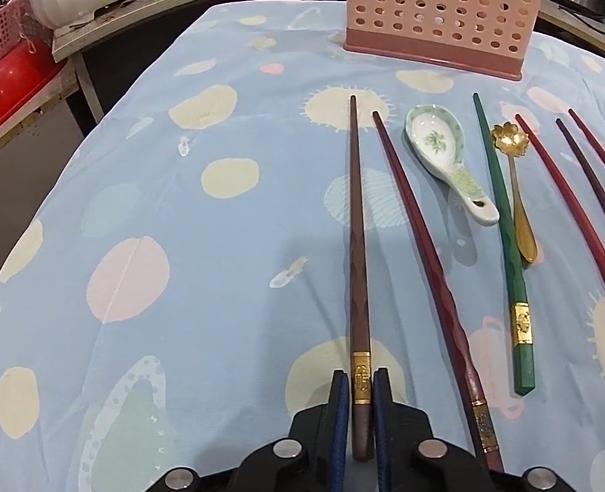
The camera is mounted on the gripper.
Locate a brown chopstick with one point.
<357, 237>
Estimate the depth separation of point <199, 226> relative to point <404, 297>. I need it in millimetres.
The depth gap between point <404, 297> and the farther point <199, 226> is 34 millimetres.
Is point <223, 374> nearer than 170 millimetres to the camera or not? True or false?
True.
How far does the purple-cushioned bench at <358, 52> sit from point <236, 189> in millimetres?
I don't see any purple-cushioned bench in this image.
